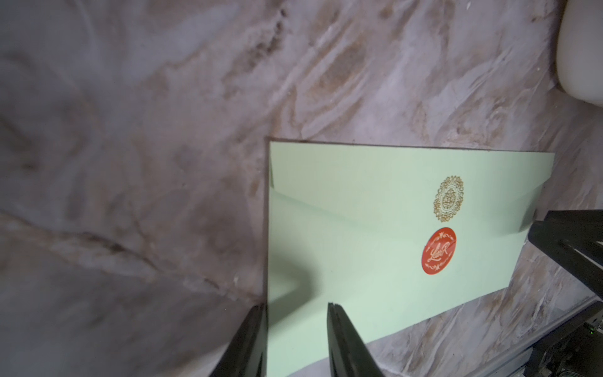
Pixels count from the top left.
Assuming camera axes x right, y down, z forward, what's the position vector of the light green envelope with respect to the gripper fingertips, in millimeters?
[26, -38, 7]
